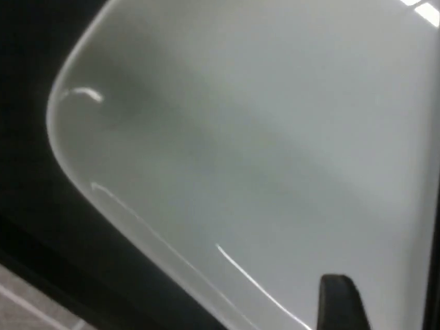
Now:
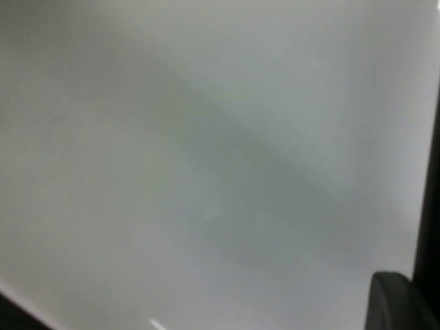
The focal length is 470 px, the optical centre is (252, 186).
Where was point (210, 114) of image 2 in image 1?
[275, 110]
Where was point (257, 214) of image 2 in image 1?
[305, 181]
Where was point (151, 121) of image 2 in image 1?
[235, 116]
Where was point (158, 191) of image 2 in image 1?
[237, 165]
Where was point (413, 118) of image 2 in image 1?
[413, 111]
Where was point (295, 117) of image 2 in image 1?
[333, 112]
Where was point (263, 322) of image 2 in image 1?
[308, 263]
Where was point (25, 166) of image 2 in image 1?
[147, 149]
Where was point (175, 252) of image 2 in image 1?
[246, 210]
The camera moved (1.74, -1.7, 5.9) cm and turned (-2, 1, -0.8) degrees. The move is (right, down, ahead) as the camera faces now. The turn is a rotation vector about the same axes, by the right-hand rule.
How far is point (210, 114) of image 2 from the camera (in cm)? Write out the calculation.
Match in image 1: (275, 110)
Lens distortion: small
Without the rotation = (275, 110) rotated by (2, -1, 0.8) degrees = (268, 93)
Shift in x = 268 - 210 = 58 px
Pixels from centre = 268 - 252 = 16 px
Depth = (focal length · move right - pixels from centre · move ahead) / shift = (470 · 1.74 - 16 · 5.9) / 58 = (817.8 - 94.4) / 58 = 723.4 / 58 = 12.5 cm
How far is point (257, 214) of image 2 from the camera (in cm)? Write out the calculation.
Match in image 1: (305, 181)
Lens distortion: small
Without the rotation = (305, 181) rotated by (2, -1, 0.8) degrees = (297, 165)
Shift in y = 165 - 214 = -49 px
Pixels from centre = 165 - 186 = -21 px
Depth = (focal length · move down - pixels from centre · move ahead) / shift = (470 · (-1.7) - (-21) · 5.9) / (-49) = (-799 - (-123.9)) / (-49) = -675.1 / (-49) = 13.8 cm
